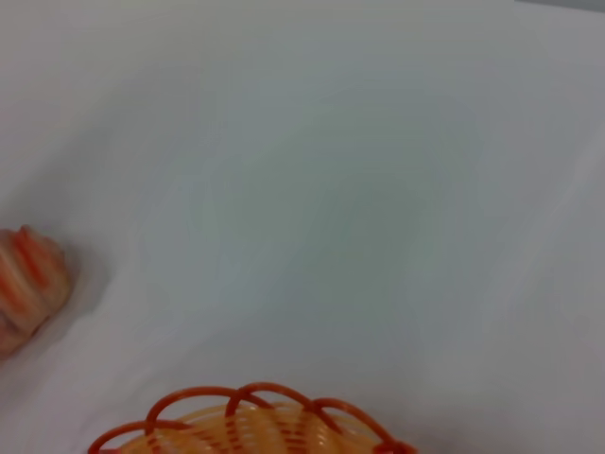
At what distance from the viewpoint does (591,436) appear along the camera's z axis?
218mm

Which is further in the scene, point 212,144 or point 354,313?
point 212,144

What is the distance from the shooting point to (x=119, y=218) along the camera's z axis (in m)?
0.363

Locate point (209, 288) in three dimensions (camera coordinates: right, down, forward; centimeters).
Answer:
(-5.4, 3.3, 31.1)

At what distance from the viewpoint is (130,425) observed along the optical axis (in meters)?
0.277

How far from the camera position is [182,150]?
0.380 meters

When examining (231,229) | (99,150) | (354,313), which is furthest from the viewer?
(99,150)

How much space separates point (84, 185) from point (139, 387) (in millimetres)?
162

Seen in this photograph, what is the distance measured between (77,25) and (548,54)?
397 millimetres

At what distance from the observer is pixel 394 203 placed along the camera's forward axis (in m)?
0.303

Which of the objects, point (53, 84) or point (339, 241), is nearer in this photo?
point (339, 241)

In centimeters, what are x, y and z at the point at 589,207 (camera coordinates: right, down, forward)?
(13.0, -1.0, 26.8)

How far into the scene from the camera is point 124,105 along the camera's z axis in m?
0.427

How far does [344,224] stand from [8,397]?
0.206 metres

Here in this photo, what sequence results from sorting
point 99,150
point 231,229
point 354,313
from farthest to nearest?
point 99,150 > point 231,229 > point 354,313

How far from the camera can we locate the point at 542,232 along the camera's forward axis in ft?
0.882

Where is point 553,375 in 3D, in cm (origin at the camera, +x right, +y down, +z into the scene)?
(9.9, 5.9, 23.3)

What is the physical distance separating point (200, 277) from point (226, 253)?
0.019 m

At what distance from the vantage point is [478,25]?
1.166ft

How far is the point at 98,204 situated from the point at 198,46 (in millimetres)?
147

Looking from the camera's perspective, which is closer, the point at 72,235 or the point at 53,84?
the point at 72,235

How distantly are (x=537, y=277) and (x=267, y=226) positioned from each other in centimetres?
14.2

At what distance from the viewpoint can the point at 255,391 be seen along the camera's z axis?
0.881 feet
